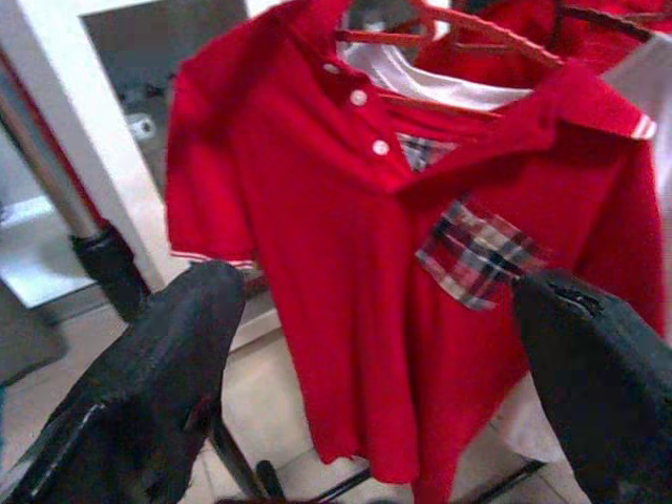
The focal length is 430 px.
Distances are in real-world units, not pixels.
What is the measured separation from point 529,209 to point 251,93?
23.1cm

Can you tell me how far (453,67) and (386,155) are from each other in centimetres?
12.9

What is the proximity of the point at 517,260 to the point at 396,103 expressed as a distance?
15.5 centimetres

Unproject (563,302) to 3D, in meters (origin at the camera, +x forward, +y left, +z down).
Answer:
(0.080, -0.042, 0.009)

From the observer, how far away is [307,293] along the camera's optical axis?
1.469ft

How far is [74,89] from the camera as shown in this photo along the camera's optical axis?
59.6cm

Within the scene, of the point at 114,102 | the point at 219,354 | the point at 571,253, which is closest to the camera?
the point at 219,354

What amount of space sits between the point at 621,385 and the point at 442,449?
1.559ft

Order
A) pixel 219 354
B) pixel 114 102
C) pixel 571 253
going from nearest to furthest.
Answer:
pixel 219 354
pixel 571 253
pixel 114 102

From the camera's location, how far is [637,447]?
6.4cm

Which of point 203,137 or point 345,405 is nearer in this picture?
point 203,137

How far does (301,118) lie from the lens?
13.11 inches

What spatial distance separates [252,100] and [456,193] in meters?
0.18

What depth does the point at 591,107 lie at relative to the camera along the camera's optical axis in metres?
0.25

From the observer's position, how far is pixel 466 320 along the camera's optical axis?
1.262 feet

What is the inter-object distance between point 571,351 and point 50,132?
0.26 metres

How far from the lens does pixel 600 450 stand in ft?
0.24

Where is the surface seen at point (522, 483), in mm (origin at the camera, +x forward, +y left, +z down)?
(791, -340, 430)

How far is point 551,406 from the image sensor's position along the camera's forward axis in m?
0.09

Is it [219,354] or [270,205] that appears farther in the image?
[270,205]

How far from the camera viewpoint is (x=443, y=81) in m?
0.32

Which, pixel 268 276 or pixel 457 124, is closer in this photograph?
pixel 457 124

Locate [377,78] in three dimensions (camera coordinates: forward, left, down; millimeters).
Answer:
(333, -29, -137)
